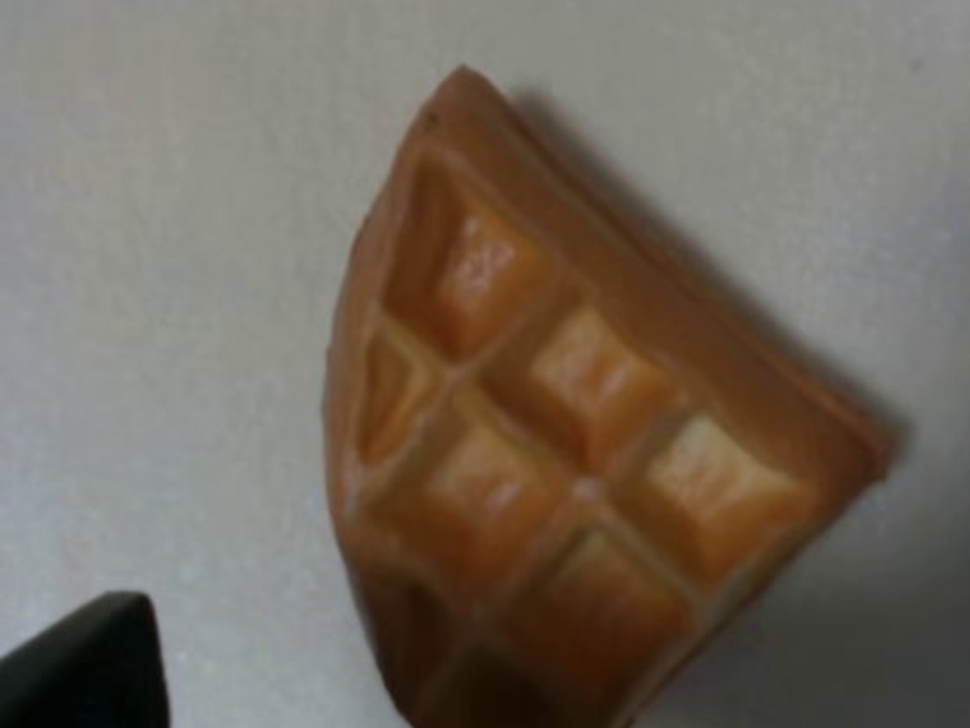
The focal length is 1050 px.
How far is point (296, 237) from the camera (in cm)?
17.1
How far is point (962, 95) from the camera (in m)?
0.16
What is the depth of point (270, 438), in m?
0.18
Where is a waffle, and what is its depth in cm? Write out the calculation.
Pixel: (578, 460)
Endpoints: (335, 317), (704, 644)
Span in pixels = sqrt((704 - 335)^2 + (644 - 317)^2) = 493 px
Actual span: about 6.9 cm
Depth = focal length * actual span / span in pixels = 1050 * 6.9 / 493 = 14.7 cm
